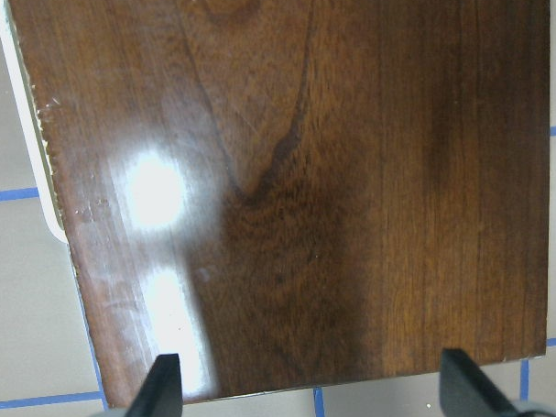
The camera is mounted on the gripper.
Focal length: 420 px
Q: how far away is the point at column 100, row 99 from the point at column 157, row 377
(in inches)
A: Looks like 5.8 in.
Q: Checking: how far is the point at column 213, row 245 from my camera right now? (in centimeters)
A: It's 23.3 cm away.
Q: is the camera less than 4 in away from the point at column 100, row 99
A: Nope.
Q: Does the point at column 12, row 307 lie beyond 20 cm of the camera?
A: Yep.
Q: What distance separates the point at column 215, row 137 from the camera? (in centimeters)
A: Close to 22.0 cm.
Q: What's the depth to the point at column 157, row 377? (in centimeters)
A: It's 12.7 cm away.
